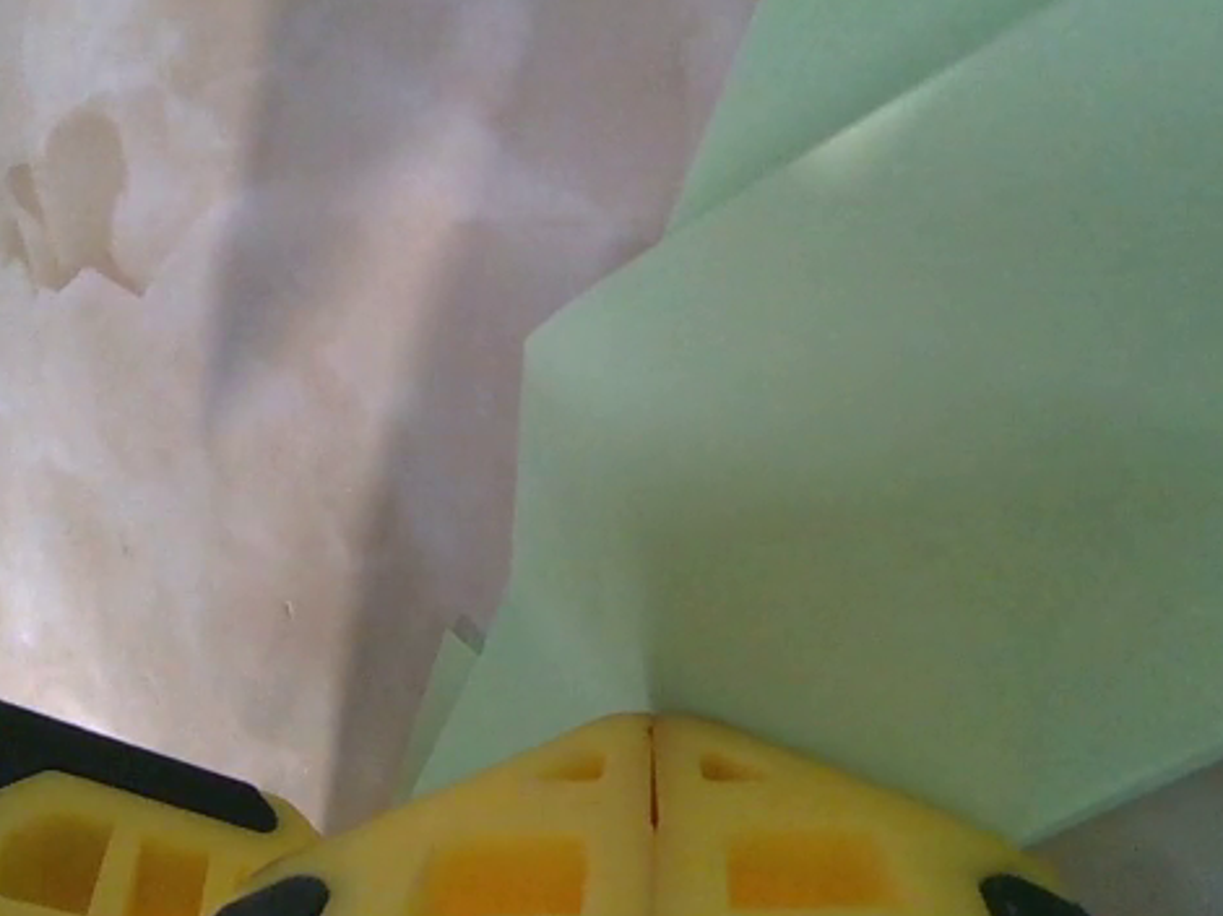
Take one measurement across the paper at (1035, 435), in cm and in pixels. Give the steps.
Real span ≈ 4.9 cm
Edges: (857, 121), (1217, 755)
Span in pixels = sqrt((1217 - 857)^2 + (755 - 121)^2) = 729 px
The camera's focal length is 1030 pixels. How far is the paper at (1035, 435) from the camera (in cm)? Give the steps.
Depth = focal length * real span / span in pixels = 1030 * 4.9 / 729 = 6.9 cm
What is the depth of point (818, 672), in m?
0.081
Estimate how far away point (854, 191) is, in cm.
7.5
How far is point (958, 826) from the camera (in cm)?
7.0
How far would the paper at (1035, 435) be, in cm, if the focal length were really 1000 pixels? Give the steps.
Depth = focal length * real span / span in pixels = 1000 * 4.9 / 729 = 6.7 cm
